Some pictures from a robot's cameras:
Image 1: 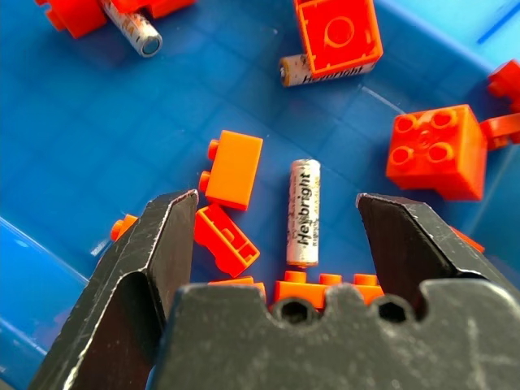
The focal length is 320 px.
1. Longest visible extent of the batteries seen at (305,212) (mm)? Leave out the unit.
52
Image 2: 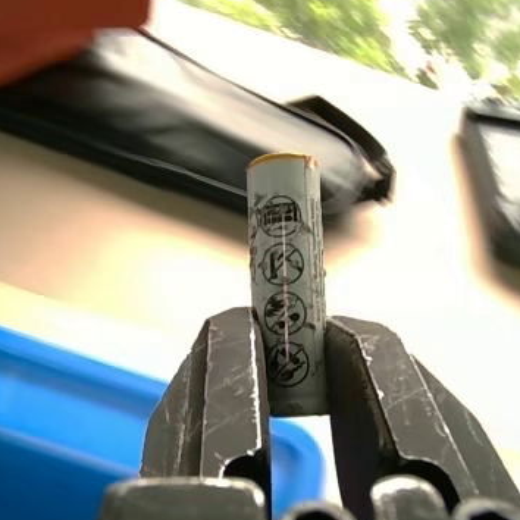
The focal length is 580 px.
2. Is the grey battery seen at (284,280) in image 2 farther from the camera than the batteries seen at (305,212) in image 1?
no
